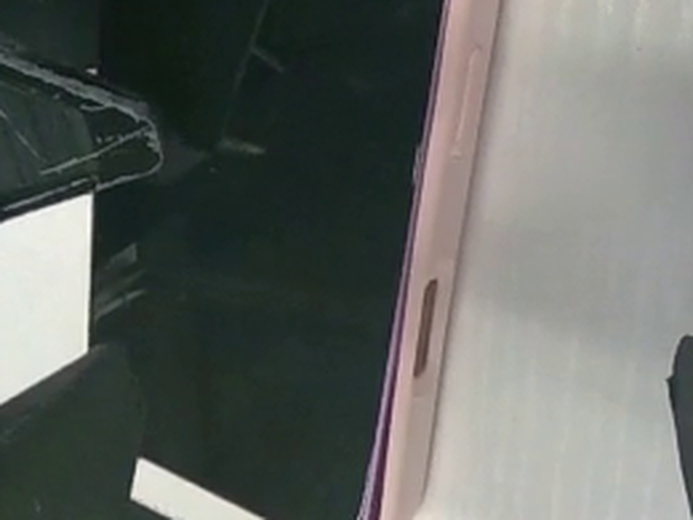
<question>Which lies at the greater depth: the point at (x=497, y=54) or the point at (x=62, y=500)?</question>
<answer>point at (x=497, y=54)</answer>
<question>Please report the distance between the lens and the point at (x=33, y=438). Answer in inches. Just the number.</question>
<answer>4.3</answer>
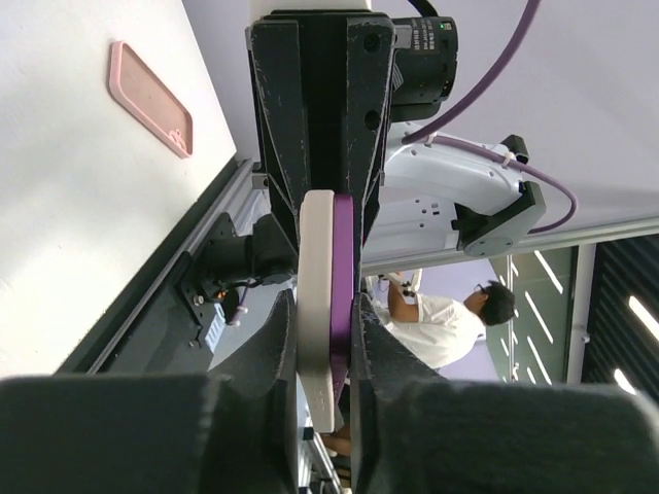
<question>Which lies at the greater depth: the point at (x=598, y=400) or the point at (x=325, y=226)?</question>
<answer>point at (x=325, y=226)</answer>
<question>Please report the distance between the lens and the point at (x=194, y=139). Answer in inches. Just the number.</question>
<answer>23.0</answer>
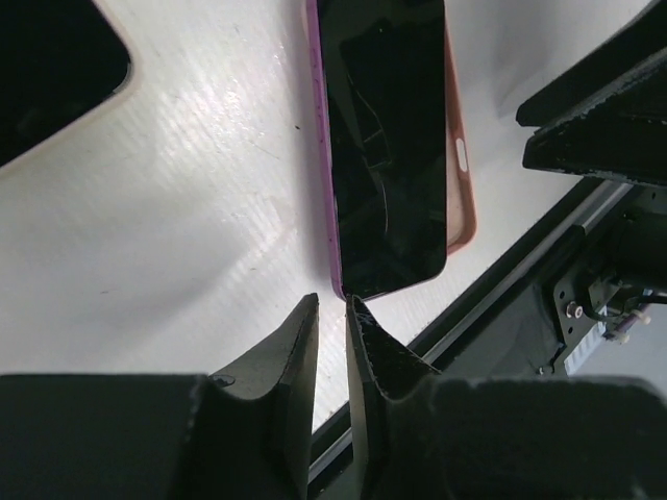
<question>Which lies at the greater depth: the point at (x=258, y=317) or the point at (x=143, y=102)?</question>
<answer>point at (x=258, y=317)</answer>
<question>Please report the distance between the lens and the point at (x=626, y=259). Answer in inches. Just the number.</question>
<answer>12.8</answer>
